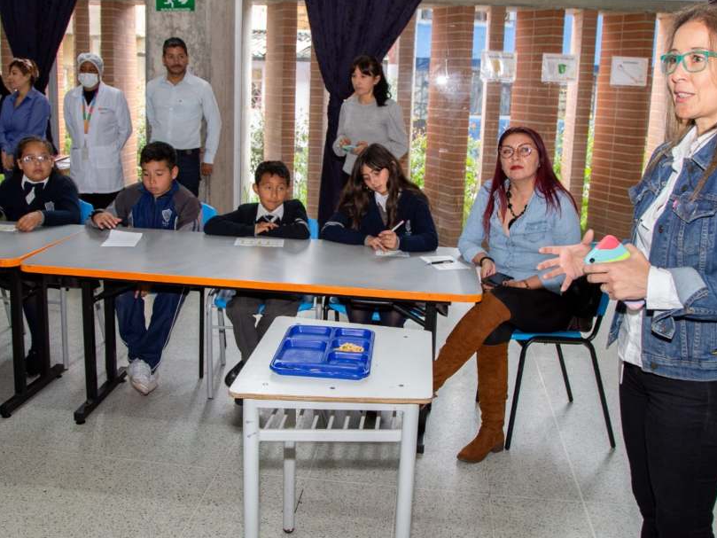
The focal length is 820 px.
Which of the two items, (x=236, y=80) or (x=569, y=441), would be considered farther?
(x=236, y=80)

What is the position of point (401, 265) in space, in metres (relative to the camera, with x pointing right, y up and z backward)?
(0.17, 0.01, -3.21)

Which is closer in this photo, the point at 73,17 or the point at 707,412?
the point at 707,412

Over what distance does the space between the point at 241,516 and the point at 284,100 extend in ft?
12.2

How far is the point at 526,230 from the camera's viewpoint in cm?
313

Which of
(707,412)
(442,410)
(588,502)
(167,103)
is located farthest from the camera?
(167,103)

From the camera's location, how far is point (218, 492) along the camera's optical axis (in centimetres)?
276

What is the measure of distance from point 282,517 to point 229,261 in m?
1.02

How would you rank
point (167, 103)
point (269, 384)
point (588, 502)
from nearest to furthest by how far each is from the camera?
point (269, 384)
point (588, 502)
point (167, 103)

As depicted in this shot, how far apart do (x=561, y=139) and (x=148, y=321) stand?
3.13 m

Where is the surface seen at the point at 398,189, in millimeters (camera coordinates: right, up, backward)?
(171, 346, -3573)

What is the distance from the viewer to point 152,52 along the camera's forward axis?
5343 mm

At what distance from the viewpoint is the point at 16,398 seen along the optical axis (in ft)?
11.0

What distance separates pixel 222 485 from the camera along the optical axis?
280 centimetres

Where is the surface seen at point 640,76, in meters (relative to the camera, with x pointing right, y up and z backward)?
(1.88, 1.29, -5.63)

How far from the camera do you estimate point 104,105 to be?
5.01m

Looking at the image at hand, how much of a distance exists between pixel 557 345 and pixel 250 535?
5.78 feet

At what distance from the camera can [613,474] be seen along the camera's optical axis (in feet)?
9.98

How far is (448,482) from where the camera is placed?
293cm

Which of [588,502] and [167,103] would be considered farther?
[167,103]

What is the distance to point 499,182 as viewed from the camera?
323cm

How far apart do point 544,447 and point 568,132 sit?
10.3 feet

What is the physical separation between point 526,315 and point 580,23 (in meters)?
3.26
